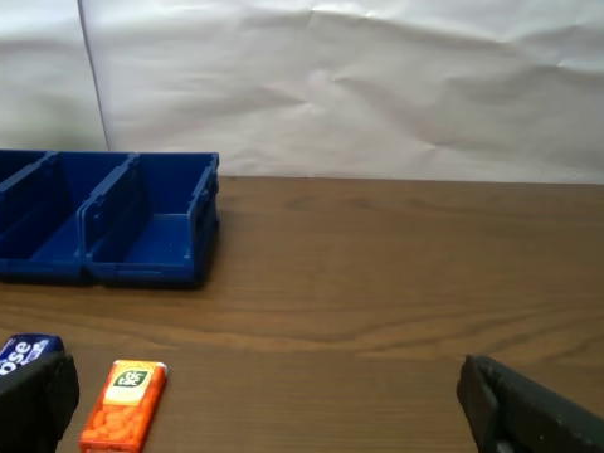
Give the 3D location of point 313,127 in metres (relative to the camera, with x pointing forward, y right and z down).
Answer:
(0.579, 0.016, -0.138)

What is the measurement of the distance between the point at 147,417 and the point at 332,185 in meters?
0.413

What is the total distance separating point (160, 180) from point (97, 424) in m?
0.294

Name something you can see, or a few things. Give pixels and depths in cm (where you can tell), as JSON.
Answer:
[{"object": "orange box", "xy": [126, 403], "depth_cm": 25.5}, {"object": "blue pack", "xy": [16, 359]}, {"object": "tray", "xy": [155, 233], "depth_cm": 45.7}]

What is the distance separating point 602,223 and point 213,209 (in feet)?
1.544

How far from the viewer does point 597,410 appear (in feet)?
0.953

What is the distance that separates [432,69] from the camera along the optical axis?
54.3cm

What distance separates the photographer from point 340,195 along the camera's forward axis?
1.865 ft

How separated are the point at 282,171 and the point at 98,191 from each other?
291 mm

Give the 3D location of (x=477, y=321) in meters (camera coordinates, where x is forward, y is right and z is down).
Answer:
(0.362, 0.149, 0.081)

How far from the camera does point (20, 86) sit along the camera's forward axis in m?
0.546

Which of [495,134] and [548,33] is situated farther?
[495,134]

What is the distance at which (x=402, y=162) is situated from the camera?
1.987ft

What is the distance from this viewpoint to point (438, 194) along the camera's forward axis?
1.908 feet

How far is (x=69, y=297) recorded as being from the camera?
14.34 inches

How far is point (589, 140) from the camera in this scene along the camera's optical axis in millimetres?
594

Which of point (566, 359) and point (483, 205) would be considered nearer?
point (566, 359)

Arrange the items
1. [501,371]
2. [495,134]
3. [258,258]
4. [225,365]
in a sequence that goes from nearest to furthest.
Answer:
[501,371], [225,365], [258,258], [495,134]
